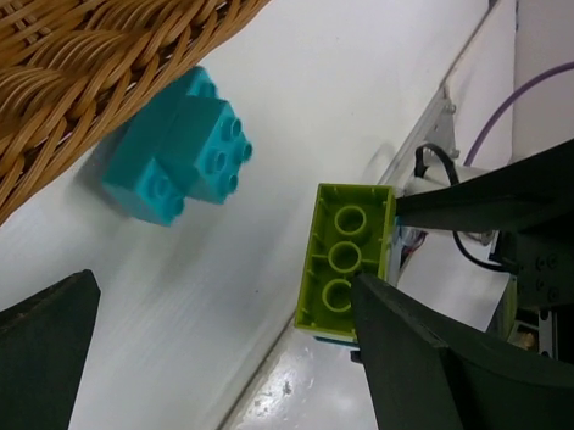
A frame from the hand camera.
Q: Taking leftward in the camera view as positive, is the sideways position of the small green plastic brick at 351,235 minus that of the gripper positive or negative?
[a] positive
[b] negative
A: [b] negative
Q: Could a small rightward step, from the camera's view, help line the gripper up with the small green plastic brick at 351,235?
[a] no
[b] yes
A: [b] yes
Q: For someone facing the lens head-on, which arm, left or right, would have to reach across their body to touch the brown woven wicker tray at 4,46?
[a] right
[b] left
A: [b] left
